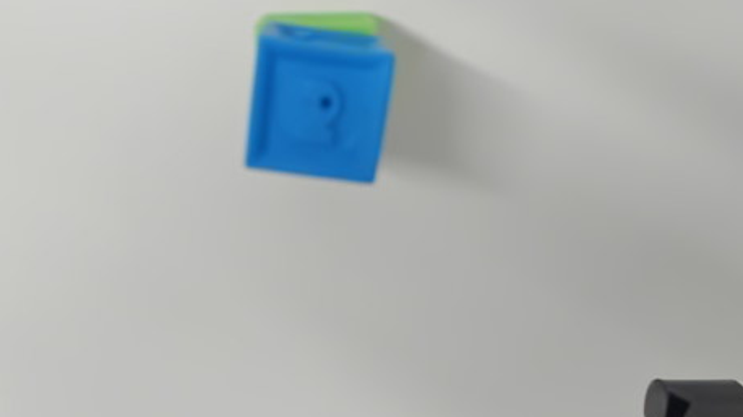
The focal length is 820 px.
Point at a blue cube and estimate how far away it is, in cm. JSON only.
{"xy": [323, 88], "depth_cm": 32.1}
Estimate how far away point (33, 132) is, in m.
0.424
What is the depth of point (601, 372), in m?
0.462
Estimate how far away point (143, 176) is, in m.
0.430
